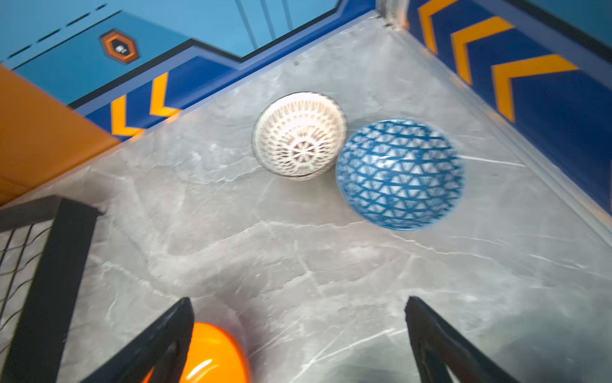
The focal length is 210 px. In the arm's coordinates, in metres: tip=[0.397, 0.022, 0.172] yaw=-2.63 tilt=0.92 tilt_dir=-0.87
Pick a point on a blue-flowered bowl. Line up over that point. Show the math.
Blue-flowered bowl: at (398, 168)
Going straight down, the gripper lands at: (330, 297)
Offset right in the picture: about 0.093 m
Offset up in the picture: about 0.133 m
Picture right, in the arm's axes = (cos(yaw), sin(yaw)) = (cos(-2.63), sin(-2.63)) = (-0.872, -0.490)
Picture up, in the arm's axes = (-sin(yaw), cos(yaw)) = (0.490, -0.872)
Move = offset right * picture right + offset up * picture up = 0.093 * (-0.872, -0.490) + 0.133 * (0.490, -0.872) = (-0.016, -0.162) m
Goal = tip + move = (0.397, 0.022) + (-0.016, -0.162) = (0.381, -0.140) m
Distance to move = sqrt((-0.016)^2 + (-0.162)^2) = 0.163 m
Lined up already (within 0.02 m)? 0.163 >= 0.02, so no
